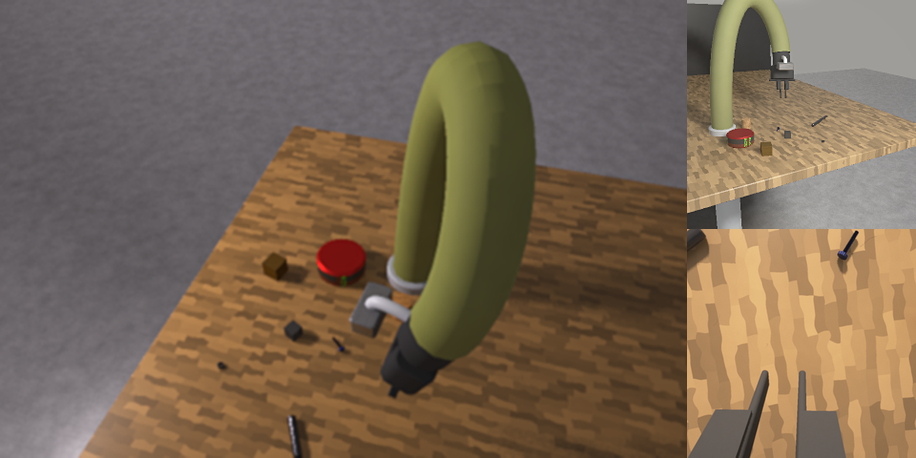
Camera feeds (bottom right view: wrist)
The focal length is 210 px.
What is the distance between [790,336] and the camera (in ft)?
0.646

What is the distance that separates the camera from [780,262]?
192 mm

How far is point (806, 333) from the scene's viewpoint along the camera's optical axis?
198mm

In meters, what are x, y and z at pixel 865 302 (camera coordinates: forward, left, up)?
(0.199, -0.061, 0.039)

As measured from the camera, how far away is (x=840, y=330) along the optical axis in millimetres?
199

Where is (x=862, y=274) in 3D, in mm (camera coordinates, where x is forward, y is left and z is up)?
(197, -57, 65)

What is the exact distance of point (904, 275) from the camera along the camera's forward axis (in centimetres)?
20.0

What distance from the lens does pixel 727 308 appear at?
192 mm

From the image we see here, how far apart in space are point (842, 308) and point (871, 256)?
56 mm

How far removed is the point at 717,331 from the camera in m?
0.192

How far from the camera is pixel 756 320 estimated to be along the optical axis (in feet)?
0.637

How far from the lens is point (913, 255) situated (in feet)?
0.654

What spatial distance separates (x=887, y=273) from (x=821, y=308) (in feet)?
0.231

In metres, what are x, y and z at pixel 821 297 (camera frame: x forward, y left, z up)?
(0.196, -0.019, 0.044)
